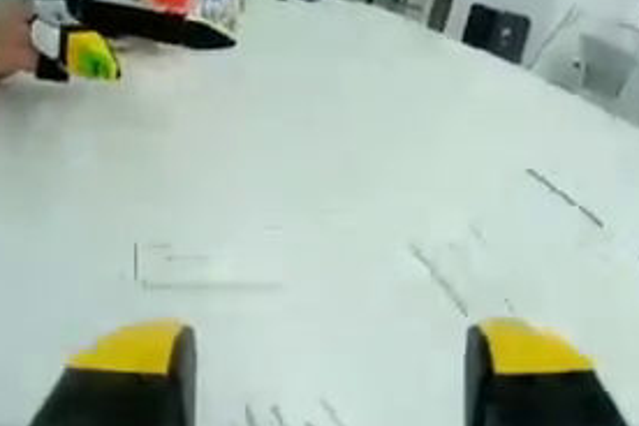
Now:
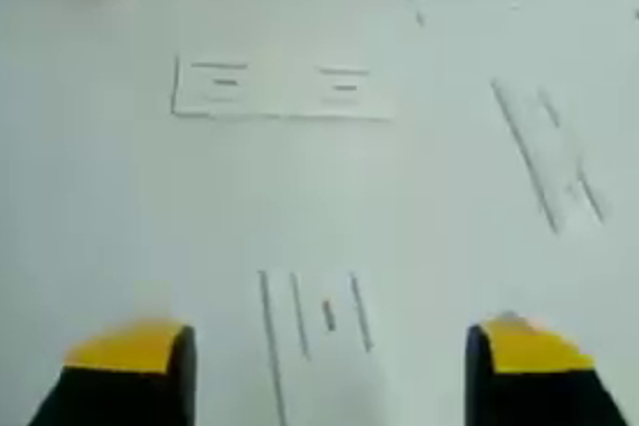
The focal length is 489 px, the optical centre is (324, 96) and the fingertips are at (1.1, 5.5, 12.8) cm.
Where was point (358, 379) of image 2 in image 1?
out of view
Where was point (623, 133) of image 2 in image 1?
[536, 262]
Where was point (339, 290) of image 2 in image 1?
[318, 416]
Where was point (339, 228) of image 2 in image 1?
[304, 368]
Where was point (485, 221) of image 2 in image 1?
[429, 348]
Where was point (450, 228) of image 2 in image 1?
[401, 358]
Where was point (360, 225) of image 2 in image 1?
[322, 365]
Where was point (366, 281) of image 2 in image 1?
[340, 405]
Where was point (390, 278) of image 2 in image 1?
[360, 401]
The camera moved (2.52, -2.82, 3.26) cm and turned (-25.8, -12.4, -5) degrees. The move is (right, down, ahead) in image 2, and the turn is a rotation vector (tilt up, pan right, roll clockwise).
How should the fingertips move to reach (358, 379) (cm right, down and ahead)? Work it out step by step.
Match in image 1: out of view, so can't triangulate
Estimated depth ~ 15.2 cm
Right of the camera ~ 1.2 cm
Down from the camera ~ 10.0 cm
From the fingertips = (right, down, depth) - fingertips = (1.2, 10.0, 15.2) - (1.1, 5.5, 12.8) = (0.1, 4.5, 2.4) cm
Is that point where the fingertips would close? no
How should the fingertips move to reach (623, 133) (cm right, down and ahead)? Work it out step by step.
Match in image 1: (536, 262)
Lens distortion: too large to triangulate
Estimated depth ~ 27.7 cm
Right of the camera ~ 19.7 cm
Down from the camera ~ 2.4 cm
From the fingertips = (right, down, depth) - fingertips = (19.7, 2.4, 27.7) - (1.1, 5.5, 12.8) = (18.6, -3.1, 14.9) cm
Is that point where the fingertips would close? no
